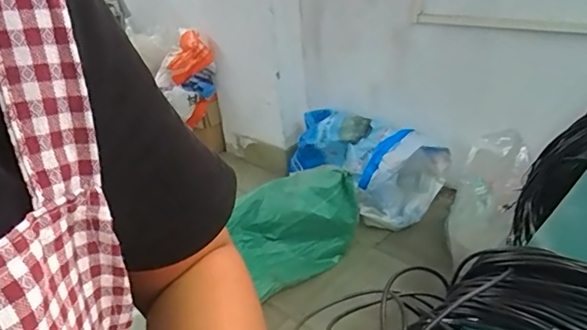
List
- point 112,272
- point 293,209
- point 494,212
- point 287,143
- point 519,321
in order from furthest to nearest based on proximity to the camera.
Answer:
point 287,143 → point 293,209 → point 494,212 → point 519,321 → point 112,272

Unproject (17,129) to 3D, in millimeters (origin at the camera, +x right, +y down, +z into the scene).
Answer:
(-99, -13, 171)

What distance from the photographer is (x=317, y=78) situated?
76.51 inches

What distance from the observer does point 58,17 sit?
178mm

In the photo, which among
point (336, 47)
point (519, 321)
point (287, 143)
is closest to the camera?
point (519, 321)

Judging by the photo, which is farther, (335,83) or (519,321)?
(335,83)

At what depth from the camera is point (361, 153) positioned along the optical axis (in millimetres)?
1648

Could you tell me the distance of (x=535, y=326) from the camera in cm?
33.5

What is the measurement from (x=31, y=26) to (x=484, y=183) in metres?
1.298

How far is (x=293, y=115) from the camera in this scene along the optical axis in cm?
192.3

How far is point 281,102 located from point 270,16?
0.334 meters

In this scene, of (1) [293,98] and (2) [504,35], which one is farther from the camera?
(1) [293,98]

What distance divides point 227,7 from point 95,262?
1834 millimetres

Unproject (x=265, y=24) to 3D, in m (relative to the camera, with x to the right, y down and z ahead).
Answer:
(-0.108, -0.548, 1.859)

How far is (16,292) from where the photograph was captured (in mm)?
159

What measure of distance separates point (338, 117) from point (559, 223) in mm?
1287

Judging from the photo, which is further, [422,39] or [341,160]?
[341,160]

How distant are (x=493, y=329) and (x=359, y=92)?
1.521 metres

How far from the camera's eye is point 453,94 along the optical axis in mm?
1520

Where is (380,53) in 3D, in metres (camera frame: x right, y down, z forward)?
(0.309, -0.394, 1.690)

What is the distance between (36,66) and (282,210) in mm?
1285

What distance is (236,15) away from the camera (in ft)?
6.235

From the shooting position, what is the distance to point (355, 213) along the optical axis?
1430 millimetres
